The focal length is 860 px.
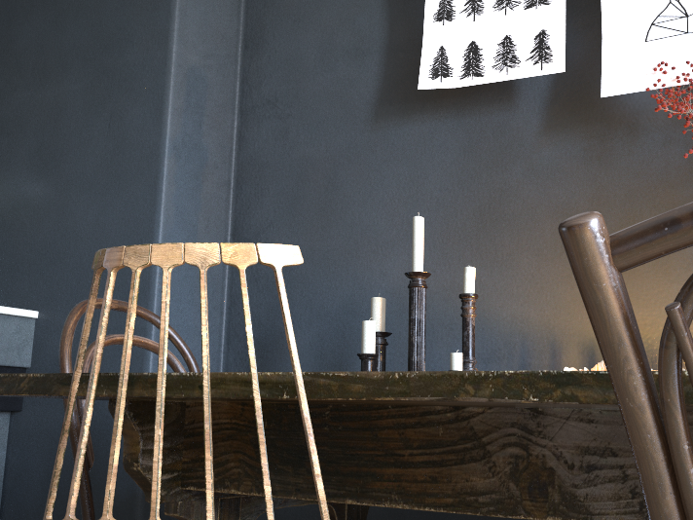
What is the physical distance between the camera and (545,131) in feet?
7.17

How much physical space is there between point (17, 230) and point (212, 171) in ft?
2.24

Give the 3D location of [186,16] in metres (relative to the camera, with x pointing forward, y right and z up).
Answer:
(2.59, -0.48, 0.74)

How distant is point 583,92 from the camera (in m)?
2.15

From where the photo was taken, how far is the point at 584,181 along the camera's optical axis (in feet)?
6.92

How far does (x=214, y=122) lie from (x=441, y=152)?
76 centimetres

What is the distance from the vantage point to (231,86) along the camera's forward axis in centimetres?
275

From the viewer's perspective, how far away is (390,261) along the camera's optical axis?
2.37m

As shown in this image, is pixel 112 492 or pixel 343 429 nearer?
pixel 112 492

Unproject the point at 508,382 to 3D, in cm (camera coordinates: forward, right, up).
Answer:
(82, 15, -12)

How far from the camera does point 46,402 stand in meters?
2.57

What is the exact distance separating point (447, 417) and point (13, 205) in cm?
212

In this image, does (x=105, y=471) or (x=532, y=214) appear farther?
(x=105, y=471)

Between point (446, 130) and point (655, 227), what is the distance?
6.08 ft

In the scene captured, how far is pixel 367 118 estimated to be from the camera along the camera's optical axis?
249 cm

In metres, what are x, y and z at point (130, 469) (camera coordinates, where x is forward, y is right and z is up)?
(1.28, -0.32, -0.31)

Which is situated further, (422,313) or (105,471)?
(105,471)

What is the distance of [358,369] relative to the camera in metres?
2.36

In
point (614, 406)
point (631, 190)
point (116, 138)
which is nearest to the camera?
point (614, 406)

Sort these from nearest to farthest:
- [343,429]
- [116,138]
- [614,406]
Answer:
[614,406] → [343,429] → [116,138]

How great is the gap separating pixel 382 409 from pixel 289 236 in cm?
144

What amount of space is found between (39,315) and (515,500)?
1971 mm

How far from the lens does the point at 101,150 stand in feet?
8.62
